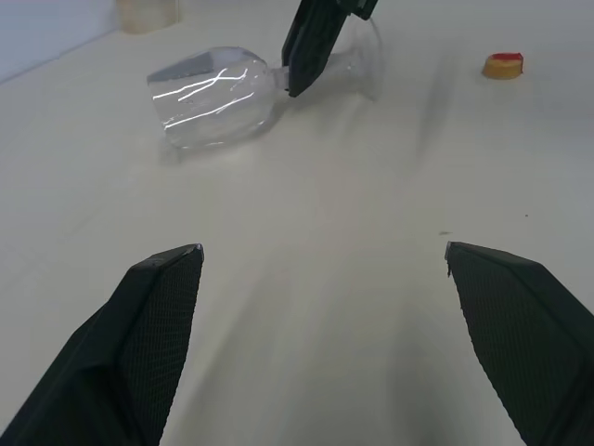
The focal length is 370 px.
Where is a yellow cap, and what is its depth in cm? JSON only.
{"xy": [502, 65], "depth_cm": 31.9}
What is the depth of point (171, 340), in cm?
7.7
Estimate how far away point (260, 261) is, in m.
0.205
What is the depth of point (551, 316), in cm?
6.3
